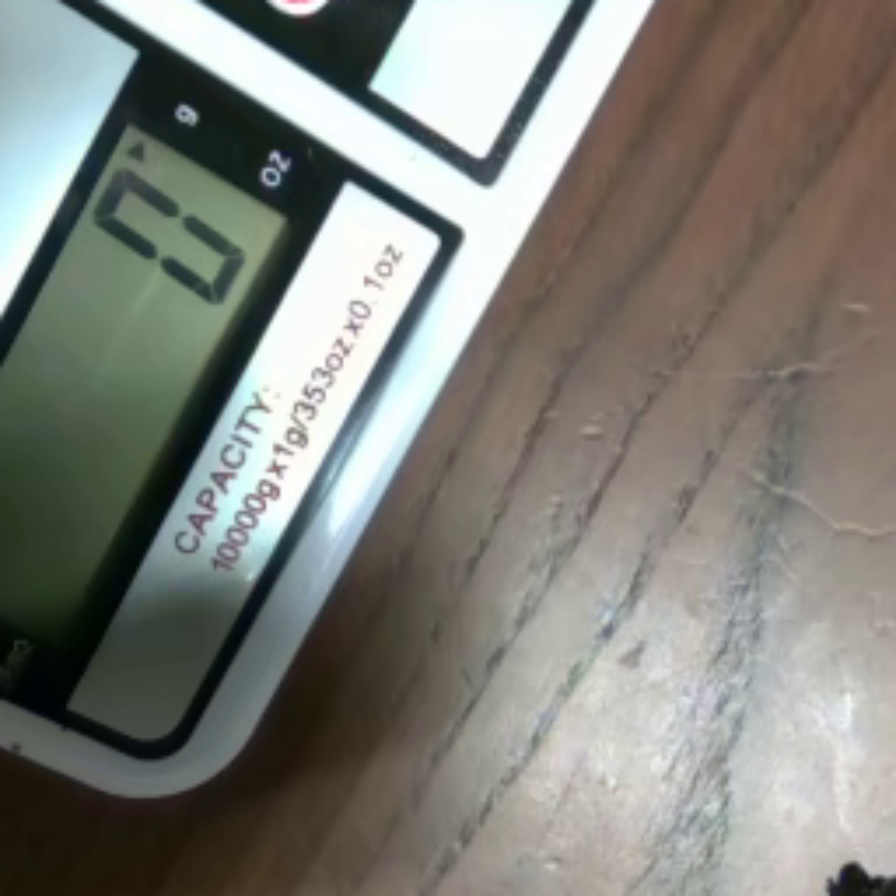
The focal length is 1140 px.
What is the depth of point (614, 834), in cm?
15.2
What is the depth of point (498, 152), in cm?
12.4
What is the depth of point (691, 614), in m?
0.149
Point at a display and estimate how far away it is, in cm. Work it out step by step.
Position in the image: (166, 246)
Edge pixels: (9, 351), (173, 437)
Apparent span = sqrt((173 - 9)^2 + (437 - 351)^2) = 185 px
Actual span: about 1.9 cm
Distance from the camera = focal length * actual span / apparent span = 1140 * 1.9 / 185 = 11.7 cm
